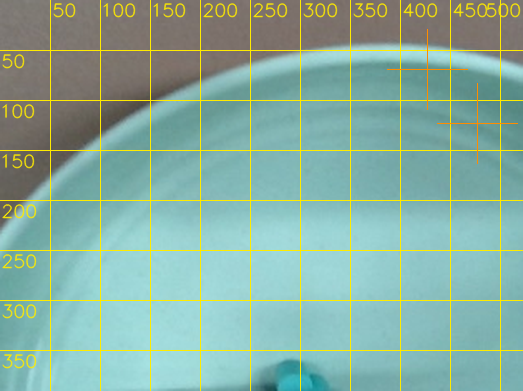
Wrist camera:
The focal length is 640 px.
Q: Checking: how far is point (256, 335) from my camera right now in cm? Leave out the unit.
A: 16.2
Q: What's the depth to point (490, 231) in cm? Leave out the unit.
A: 15.8
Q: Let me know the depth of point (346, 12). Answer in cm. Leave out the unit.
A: 15.0
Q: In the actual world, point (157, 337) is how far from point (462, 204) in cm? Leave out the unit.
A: 8.2
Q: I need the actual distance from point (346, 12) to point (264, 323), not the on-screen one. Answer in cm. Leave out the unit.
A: 7.8
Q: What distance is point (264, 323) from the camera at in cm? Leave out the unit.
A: 16.1
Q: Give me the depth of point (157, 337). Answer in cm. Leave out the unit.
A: 16.0
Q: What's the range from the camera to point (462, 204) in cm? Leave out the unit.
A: 15.6
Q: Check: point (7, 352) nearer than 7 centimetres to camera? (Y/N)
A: N
